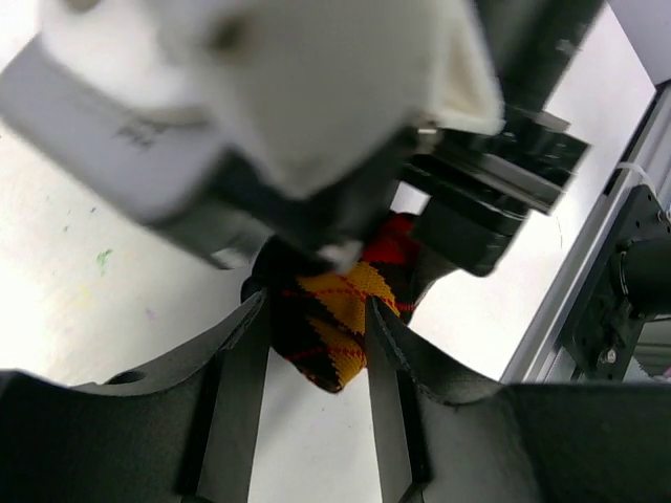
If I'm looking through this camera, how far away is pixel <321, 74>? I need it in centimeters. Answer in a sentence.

I'd estimate 4.4cm.

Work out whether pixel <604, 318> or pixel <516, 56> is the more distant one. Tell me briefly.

Pixel <604, 318>, by depth.

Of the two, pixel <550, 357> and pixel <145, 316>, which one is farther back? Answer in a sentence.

I'd go with pixel <550, 357>.

